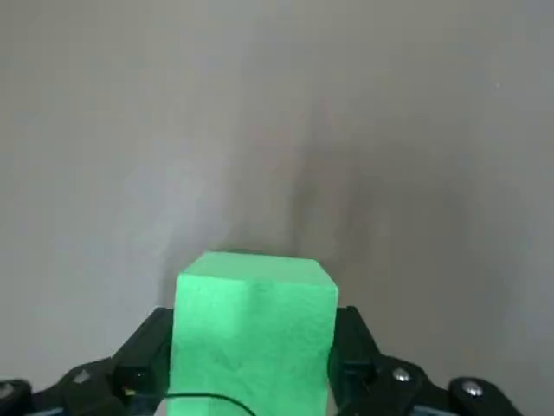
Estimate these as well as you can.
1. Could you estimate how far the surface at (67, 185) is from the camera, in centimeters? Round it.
Looks like 18 cm.
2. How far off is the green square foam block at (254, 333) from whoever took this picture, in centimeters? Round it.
Roughly 12 cm.
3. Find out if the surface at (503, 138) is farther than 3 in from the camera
Yes.
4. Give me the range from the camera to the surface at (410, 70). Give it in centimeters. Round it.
19 cm or so.
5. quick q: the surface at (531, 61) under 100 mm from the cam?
No.
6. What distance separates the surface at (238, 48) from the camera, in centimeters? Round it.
It's 18 cm away.
